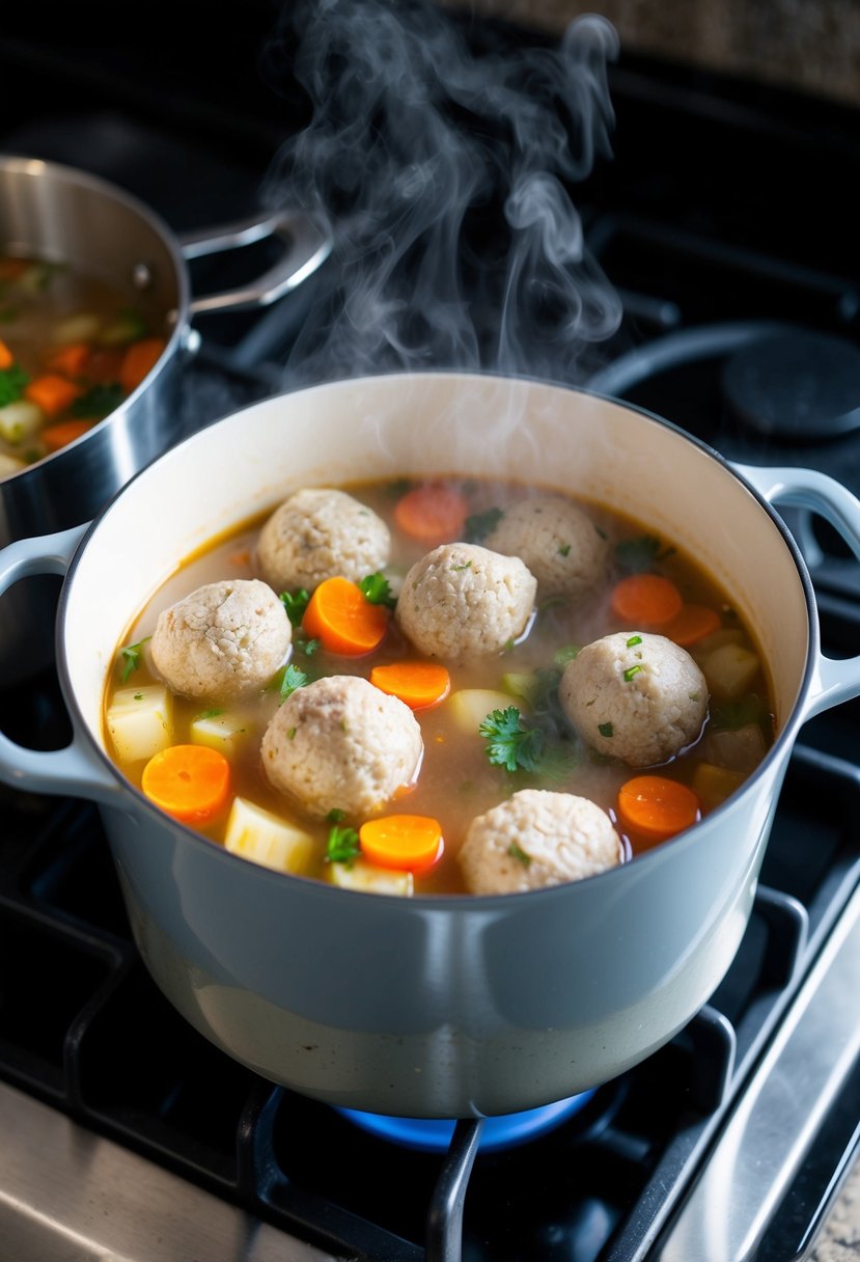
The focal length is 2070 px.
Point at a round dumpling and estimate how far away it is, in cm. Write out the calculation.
Position in the image: (342, 746)
Endpoints: (261, 749), (422, 742)
Span in pixels = √((422 - 261)² + (749 - 742)²) = 161 px
Real span ≈ 4.9 cm
Depth = focal length × real span / span in pixels = 2070 × 4.9 / 161 = 63.0 cm
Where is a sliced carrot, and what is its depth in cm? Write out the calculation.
Position in the image: (188, 782)
Endpoints: (144, 775), (228, 788)
Span in pixels = √((228 - 144)² + (788 - 775)²) = 85 px
Real span ≈ 2.7 cm
Depth = focal length × real span / span in pixels = 2070 × 2.7 / 85 = 65.8 cm
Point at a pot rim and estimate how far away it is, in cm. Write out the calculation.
Position in the image: (460, 899)
Endpoints: (62, 678), (812, 671)
Span in pixels = √((812 - 62)² + (678 - 671)²) = 750 px
Real span ≈ 20.0 cm
Depth = focal length × real span / span in pixels = 2070 × 20.0 / 750 = 55.2 cm
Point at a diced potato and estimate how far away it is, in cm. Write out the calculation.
Position in the image: (268, 839)
Endpoints: (229, 818), (310, 860)
Span in pixels = √((310 - 229)² + (860 - 818)²) = 91 px
Real span ≈ 2.8 cm
Depth = focal length × real span / span in pixels = 2070 × 2.8 / 91 = 63.7 cm
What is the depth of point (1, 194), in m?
0.889
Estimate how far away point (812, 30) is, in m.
0.906
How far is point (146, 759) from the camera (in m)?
0.662
